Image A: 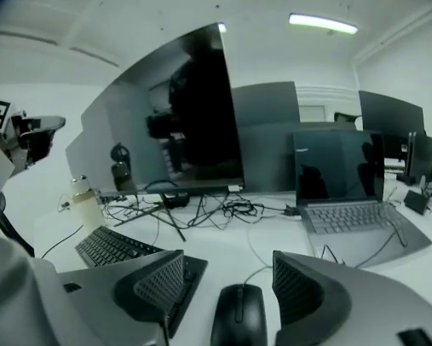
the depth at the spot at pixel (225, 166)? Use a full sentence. The range from the camera to the spot at pixel (225, 166) is 0.272 m.
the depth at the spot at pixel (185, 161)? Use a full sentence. The spot at pixel (185, 161) lies at roughly 0.299 m from the camera.
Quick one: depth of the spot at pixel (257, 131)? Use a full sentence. The spot at pixel (257, 131) has a depth from the camera of 0.457 m.
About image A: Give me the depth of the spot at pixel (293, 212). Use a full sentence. Looking through the camera, the spot at pixel (293, 212) is about 0.309 m away.
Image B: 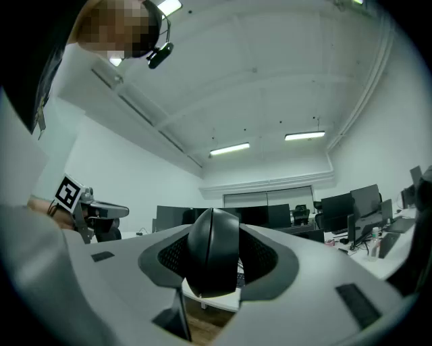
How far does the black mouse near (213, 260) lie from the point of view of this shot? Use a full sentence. The distance between the lens and the black mouse near (213, 260) is 0.075 m.
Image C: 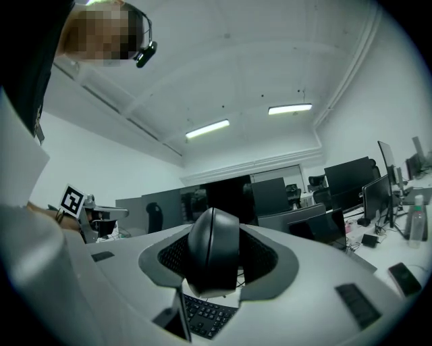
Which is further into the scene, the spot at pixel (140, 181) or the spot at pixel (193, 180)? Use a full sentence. Given the spot at pixel (140, 181) and the spot at pixel (193, 180), the farther one from the lens is the spot at pixel (193, 180).
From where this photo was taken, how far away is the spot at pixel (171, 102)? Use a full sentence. The range from the camera to the spot at pixel (171, 102) is 2.206 m.
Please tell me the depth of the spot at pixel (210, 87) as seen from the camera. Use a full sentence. Relative to the camera, the spot at pixel (210, 87) sits at a depth of 1.992 m.
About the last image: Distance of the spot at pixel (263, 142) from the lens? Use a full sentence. The z-distance from the camera to the spot at pixel (263, 142) is 3.458 m.
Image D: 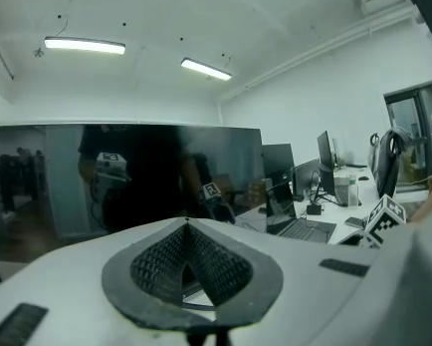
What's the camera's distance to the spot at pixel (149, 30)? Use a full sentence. In camera coordinates, the spot at pixel (149, 30) has a depth of 1.715 m.
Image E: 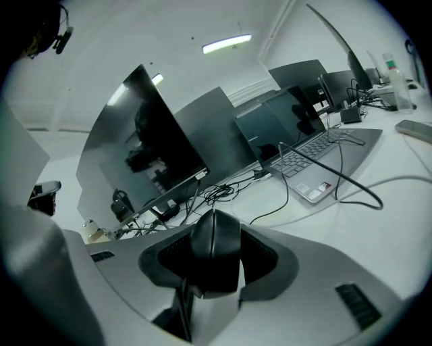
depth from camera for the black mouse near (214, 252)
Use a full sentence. In camera coordinates, the black mouse near (214, 252) has a depth of 0.072 m.
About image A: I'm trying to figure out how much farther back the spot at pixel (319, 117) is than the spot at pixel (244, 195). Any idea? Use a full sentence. How much farther the spot at pixel (319, 117) is than the spot at pixel (244, 195) from the camera: 2.463 m.
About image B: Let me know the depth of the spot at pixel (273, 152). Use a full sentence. The spot at pixel (273, 152) has a depth from the camera of 3.807 m.
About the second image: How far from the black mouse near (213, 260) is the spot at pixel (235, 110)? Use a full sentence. Measured point to point, the spot at pixel (235, 110) and the black mouse near (213, 260) are 2.969 m apart.
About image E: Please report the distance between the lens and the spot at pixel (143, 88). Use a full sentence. The image puts the spot at pixel (143, 88) at a depth of 0.177 m.
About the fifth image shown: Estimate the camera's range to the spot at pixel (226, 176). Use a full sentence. The scene depth at the spot at pixel (226, 176) is 0.485 m.
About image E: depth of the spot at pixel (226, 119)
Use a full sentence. Along the camera's viewing axis, the spot at pixel (226, 119) is 0.421 m out.
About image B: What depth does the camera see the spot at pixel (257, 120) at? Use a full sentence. The camera sees the spot at pixel (257, 120) at a depth of 2.688 m.
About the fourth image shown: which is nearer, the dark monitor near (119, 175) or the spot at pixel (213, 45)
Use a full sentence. Of the dark monitor near (119, 175) and the spot at pixel (213, 45), nearest the camera position is the dark monitor near (119, 175).
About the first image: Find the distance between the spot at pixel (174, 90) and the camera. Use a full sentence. The z-distance from the camera to the spot at pixel (174, 90) is 0.253 m.
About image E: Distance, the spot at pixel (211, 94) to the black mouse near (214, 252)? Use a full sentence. The distance of the spot at pixel (211, 94) from the black mouse near (214, 252) is about 0.724 m.
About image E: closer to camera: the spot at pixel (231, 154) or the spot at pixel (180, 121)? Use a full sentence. Of the spot at pixel (180, 121) and the spot at pixel (231, 154), the one nearer the lens is the spot at pixel (231, 154).
